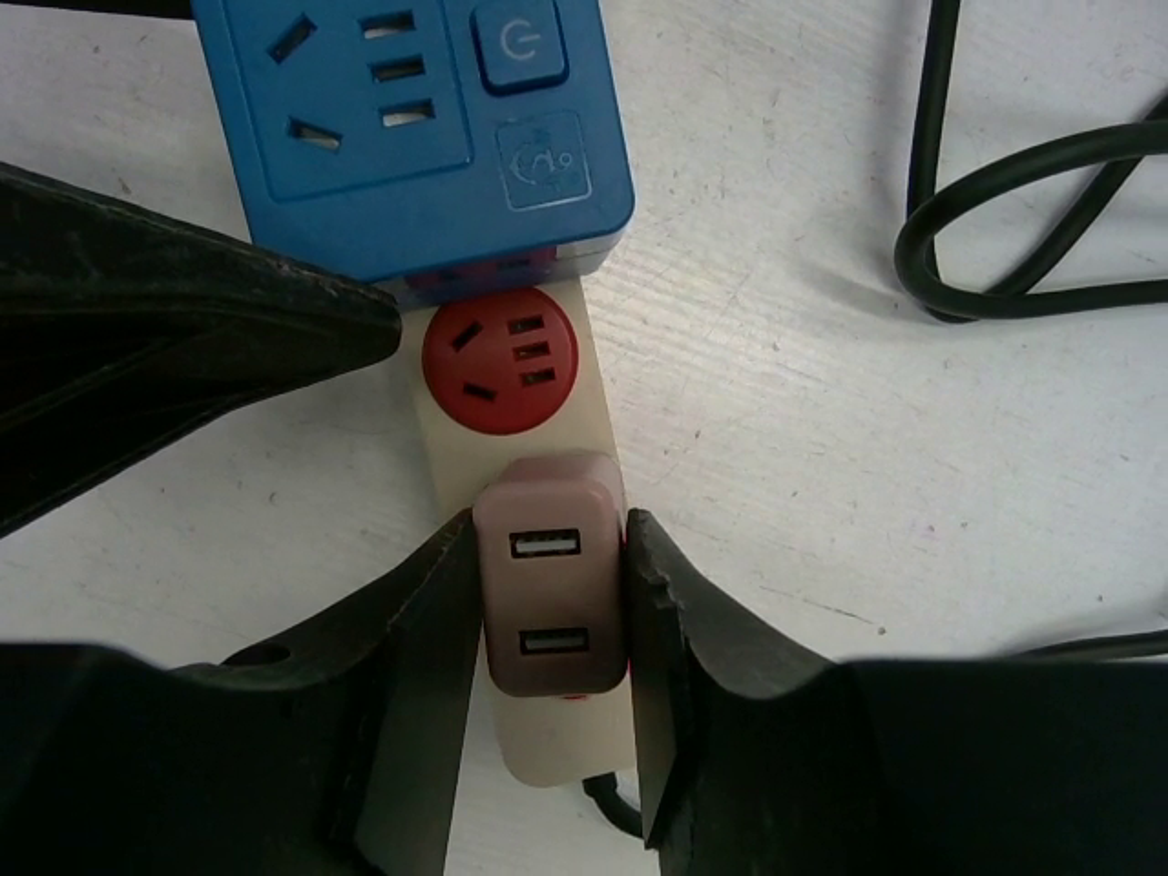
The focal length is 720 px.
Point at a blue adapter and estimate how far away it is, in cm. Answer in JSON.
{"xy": [427, 146], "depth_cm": 10.5}
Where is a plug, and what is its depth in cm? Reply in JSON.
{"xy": [550, 530], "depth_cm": 12.6}
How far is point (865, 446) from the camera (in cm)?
21.2
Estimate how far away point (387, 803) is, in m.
0.077
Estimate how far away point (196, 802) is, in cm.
4.6
